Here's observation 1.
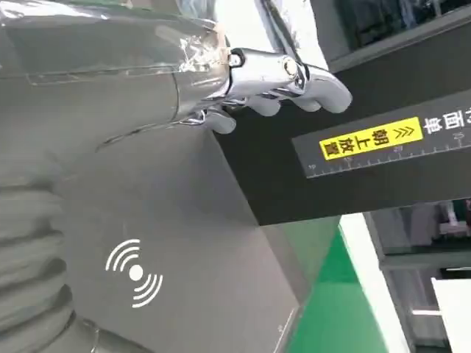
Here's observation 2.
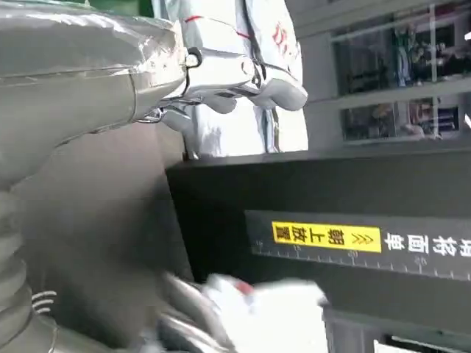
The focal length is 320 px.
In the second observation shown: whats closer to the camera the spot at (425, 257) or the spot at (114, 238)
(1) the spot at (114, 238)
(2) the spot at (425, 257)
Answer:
(2)
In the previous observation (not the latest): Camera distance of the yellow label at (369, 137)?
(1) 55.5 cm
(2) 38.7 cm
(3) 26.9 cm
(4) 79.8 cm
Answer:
(3)
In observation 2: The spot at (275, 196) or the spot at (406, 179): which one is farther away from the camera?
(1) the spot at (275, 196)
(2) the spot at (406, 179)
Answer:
(1)
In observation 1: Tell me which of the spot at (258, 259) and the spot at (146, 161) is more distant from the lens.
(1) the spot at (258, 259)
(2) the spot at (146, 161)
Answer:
(1)
